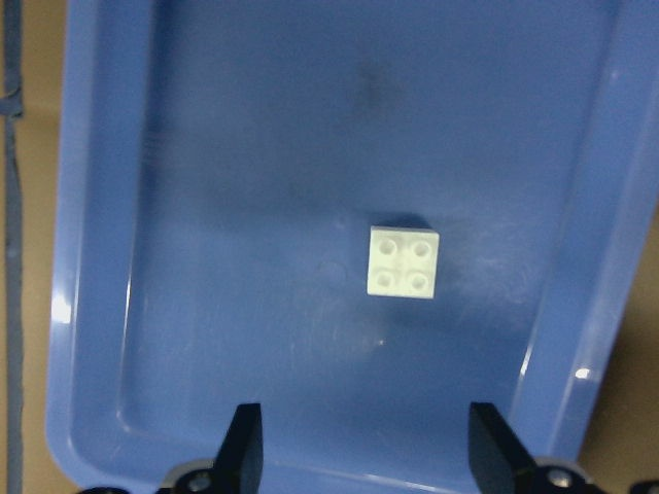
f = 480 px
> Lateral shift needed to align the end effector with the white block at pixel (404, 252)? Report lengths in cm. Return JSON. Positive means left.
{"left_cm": -2.3}
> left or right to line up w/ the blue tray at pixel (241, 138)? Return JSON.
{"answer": "left"}
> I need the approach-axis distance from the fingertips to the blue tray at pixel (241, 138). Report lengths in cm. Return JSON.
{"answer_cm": 10.2}
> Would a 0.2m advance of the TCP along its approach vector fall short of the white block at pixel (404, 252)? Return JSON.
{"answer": false}
